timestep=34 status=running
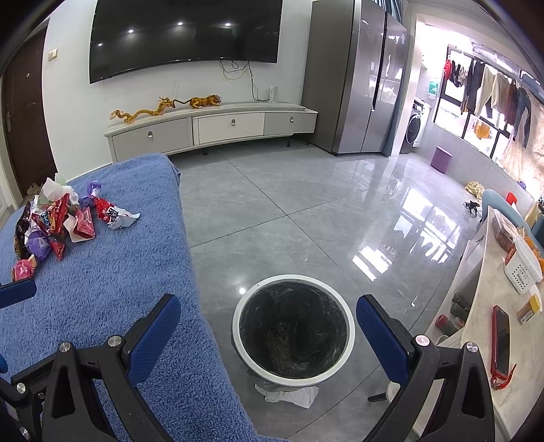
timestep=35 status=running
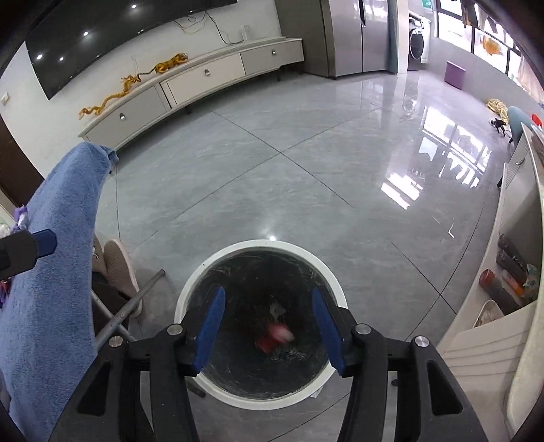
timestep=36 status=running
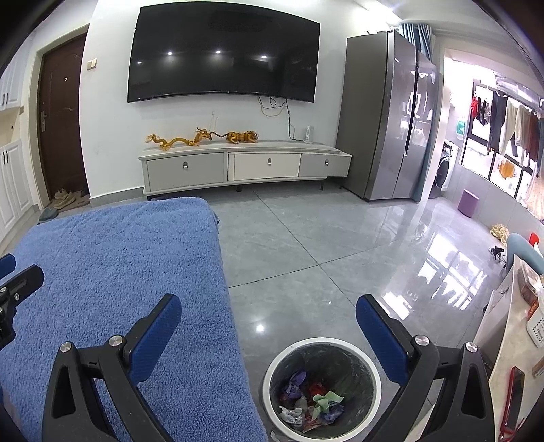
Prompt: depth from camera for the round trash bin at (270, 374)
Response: about 35.0 cm

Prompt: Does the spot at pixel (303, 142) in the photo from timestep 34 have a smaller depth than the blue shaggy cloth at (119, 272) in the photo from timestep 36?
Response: nope

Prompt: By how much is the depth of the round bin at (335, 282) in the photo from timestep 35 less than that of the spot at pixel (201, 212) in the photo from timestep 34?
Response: 76.0 cm

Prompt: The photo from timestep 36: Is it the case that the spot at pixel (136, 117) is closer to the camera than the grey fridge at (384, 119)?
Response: yep

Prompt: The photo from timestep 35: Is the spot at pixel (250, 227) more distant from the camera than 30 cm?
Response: yep

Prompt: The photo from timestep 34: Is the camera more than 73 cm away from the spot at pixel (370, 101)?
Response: yep

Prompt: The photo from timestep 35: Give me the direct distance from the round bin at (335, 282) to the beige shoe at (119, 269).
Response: about 66.2 cm

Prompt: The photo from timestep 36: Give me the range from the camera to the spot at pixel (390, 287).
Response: about 94.2 cm

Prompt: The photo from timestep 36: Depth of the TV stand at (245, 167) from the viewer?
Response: about 153.8 cm

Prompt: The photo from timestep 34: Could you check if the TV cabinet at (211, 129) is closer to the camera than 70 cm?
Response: nope

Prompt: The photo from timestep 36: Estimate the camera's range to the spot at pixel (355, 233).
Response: about 135.9 cm

